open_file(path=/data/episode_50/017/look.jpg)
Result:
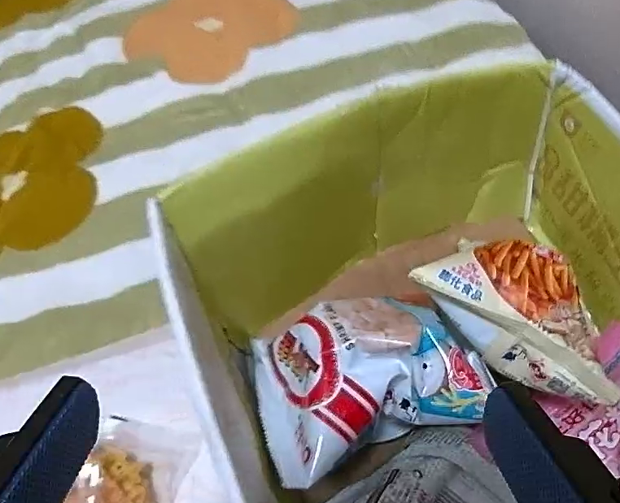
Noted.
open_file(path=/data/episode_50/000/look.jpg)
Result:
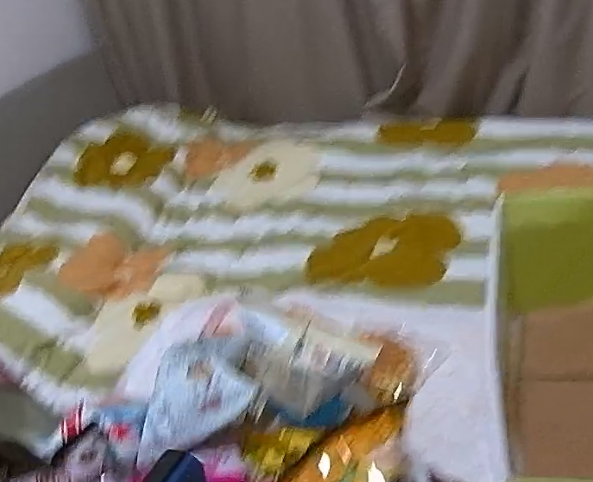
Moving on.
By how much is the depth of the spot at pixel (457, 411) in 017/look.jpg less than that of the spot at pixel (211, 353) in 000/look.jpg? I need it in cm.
17.7

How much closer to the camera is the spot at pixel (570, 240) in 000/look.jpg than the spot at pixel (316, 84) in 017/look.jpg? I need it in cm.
25.2

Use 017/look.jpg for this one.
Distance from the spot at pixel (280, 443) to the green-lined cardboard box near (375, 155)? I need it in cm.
15.8

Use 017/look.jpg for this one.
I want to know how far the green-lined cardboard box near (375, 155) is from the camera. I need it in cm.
27.1

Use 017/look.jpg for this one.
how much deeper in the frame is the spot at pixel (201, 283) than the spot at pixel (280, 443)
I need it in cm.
3.5

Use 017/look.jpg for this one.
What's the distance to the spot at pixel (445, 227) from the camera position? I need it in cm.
33.0

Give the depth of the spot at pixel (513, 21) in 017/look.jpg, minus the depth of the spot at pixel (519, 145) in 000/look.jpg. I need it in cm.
-42.8

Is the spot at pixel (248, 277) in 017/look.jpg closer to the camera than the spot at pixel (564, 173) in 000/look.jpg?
Yes

